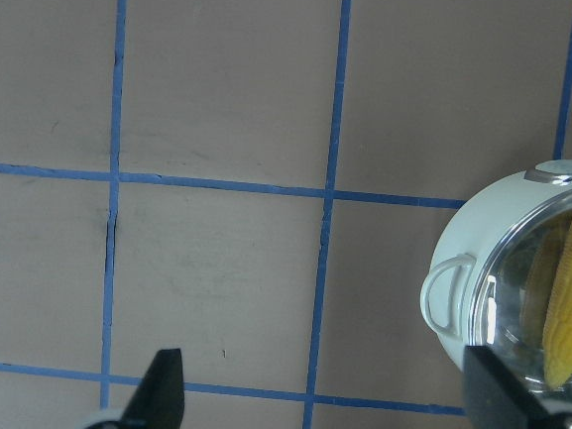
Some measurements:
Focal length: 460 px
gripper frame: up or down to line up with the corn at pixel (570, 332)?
You'd move down.
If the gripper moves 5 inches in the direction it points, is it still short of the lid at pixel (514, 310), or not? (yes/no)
yes
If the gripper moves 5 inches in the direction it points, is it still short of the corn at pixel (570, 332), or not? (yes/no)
yes
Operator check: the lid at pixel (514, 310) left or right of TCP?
Right, no doubt.
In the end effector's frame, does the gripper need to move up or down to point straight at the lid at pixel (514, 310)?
Move the gripper down.
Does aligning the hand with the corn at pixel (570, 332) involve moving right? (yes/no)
yes
